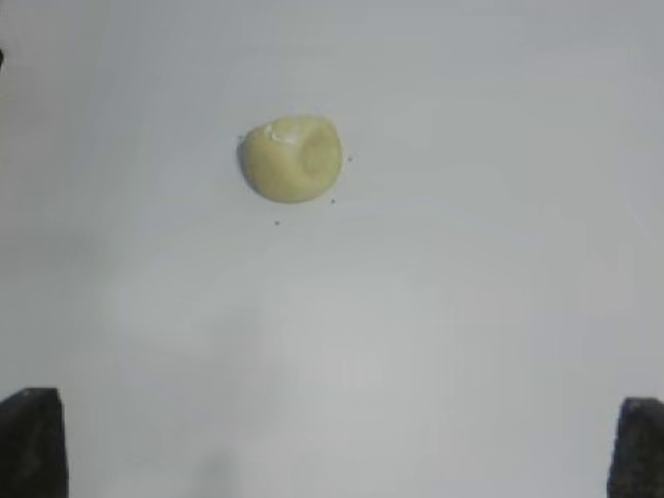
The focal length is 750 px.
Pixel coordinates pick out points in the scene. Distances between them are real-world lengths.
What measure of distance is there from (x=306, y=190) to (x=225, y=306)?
8.4cm

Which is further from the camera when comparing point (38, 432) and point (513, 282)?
point (513, 282)

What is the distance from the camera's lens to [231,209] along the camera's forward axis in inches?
17.92

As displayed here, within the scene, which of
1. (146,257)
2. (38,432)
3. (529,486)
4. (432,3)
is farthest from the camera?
(432,3)

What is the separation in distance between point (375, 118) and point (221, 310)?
0.167 m

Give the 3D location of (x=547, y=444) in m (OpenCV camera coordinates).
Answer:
(0.106, 0.096, 0.371)

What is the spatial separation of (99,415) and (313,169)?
17.9cm

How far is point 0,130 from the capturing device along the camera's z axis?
493 mm

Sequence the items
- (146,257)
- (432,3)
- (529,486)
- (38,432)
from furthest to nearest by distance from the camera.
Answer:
(432,3) → (146,257) → (529,486) → (38,432)

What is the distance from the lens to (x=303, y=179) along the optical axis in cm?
44.2

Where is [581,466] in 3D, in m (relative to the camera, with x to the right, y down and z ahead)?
(0.120, 0.105, 0.364)

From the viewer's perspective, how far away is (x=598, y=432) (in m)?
0.373

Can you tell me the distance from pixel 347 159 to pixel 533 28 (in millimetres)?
177

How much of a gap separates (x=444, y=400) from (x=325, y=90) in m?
0.230

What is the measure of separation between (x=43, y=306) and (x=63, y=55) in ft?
0.663

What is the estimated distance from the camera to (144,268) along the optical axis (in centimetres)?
43.3

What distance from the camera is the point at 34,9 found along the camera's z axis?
559 mm

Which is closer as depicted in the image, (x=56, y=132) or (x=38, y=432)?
(x=38, y=432)

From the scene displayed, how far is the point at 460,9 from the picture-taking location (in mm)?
547

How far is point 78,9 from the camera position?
0.558 meters

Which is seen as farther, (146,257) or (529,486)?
(146,257)

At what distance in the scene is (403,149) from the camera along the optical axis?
0.477m

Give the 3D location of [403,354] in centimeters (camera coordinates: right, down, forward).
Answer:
(3.8, 5.6, 39.9)
